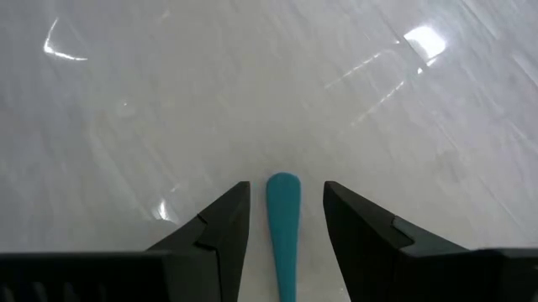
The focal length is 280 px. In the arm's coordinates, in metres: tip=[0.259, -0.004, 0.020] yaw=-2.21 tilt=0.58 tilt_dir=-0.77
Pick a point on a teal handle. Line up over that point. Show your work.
Teal handle: pixel (283, 243)
Going straight down, the gripper lands at: (283, 198)
Gap right in the picture ≈ 0.000 m
Gap up in the picture ≈ -0.022 m
Picture right, in the arm's axes = (cos(yaw), sin(yaw)) = (cos(-2.21), sin(-2.21)) = (-0.597, -0.803)
Picture up, in the arm's axes = (-sin(yaw), cos(yaw)) = (0.803, -0.597)
Move = gap right · picture right + gap up · picture up = 0.000 · (-0.597, -0.803) + (-0.022) · (0.803, -0.597) = (-0.018, 0.013) m
Goal = tip + move = (0.259, -0.004) + (-0.018, 0.013) = (0.241, 0.009) m
Distance to move = √((-0.018)² + 0.013²) = 0.022 m
Lined up before the move (within 0.02 m)? 0.022 ≥ 0.02, so no
